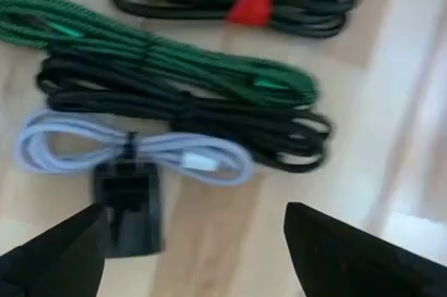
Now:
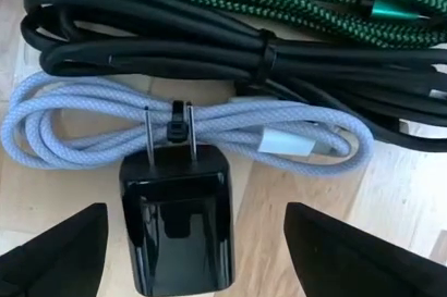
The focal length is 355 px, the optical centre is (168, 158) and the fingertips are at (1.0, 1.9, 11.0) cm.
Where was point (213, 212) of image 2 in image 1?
[150, 200]
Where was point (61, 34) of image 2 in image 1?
[61, 85]
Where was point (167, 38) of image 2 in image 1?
[126, 92]
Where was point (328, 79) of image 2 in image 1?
[224, 122]
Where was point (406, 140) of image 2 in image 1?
[275, 164]
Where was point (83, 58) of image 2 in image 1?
[74, 100]
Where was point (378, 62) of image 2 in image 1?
[257, 114]
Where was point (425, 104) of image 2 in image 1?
[286, 142]
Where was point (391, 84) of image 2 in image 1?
[265, 128]
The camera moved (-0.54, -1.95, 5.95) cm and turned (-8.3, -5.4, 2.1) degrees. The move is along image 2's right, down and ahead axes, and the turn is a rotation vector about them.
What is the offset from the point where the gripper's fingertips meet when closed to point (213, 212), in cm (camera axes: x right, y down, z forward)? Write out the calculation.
Same point in image 1: (150, 200)
Lens distortion: small
Corrected for the turn = (150, 200) rotated by (8.3, 5.4, -2.1) degrees = (184, 148)
Disparity in y = 148 - 212 = -64 px
Pixels from centre = 148 - 158 = -10 px
Depth = (focal length * move down - pixels from centre * move ahead) / disparity = (355 * (-1.95) - (-10) * 5.95) / (-64) = (-692.25 - (-59.5)) / (-64) = -632.75 / (-64) = 9.9 cm
Right of the camera = (x - centre x) * depth / focal length = (213 - 168) * 9.9 / 355 = 1.3 cm
Down from the camera = (y - centre y) * depth / focal length = (212 - 158) * 9.9 / 355 = 1.5 cm
Offset = (right, down, depth) - fingertips = (1.3, 1.5, 9.9) - (1.0, 1.9, 11.0) = (0.3, -0.4, -1.1) cm
Is that point where the fingertips would close? yes
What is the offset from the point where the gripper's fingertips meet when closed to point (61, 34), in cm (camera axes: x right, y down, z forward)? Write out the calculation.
Same point in image 1: (61, 85)
Lens distortion: small
Corrected for the turn = (61, 85) rotated by (8.3, 5.4, -2.1) degrees = (90, 35)
Disparity in x = 90 - 61 = 29 px
Pixels from centre = 90 - 168 = -78 px
Depth = (focal length * move right - pixels from centre * move ahead) / disparity = (355 * (-0.54) - (-78) * 5.95) / 29 = (-191.7 - (-464.1)) / 29 = 272.4 / 29 = 9.4 cm
Right of the camera = (x - centre x) * depth / focal length = (61 - 168) * 9.4 / 355 = -2.8 cm
Down from the camera = (y - centre y) * depth / focal length = (34 - 158) * 9.4 / 355 = -3.3 cm
Offset = (right, down, depth) - fingertips = (-2.8, -3.3, 9.4) - (1.0, 1.9, 11.0) = (-3.8, -5.2, -1.6) cm
Is that point where the fingertips would close? no
